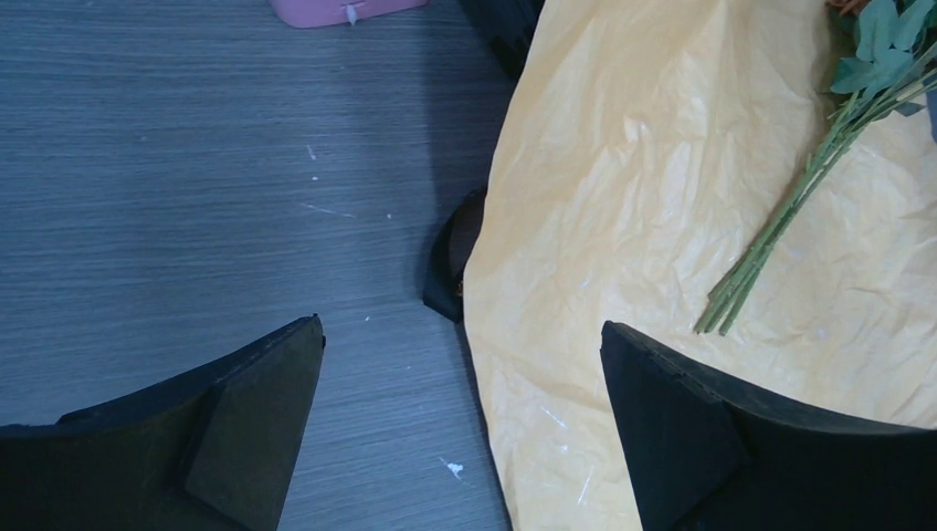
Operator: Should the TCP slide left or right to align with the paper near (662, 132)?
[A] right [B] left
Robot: [A]
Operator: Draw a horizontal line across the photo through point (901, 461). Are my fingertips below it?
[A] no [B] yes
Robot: [A]
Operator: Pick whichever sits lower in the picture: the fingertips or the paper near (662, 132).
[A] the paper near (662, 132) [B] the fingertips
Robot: [B]
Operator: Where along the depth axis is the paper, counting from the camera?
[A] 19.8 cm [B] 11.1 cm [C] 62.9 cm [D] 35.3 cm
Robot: [D]
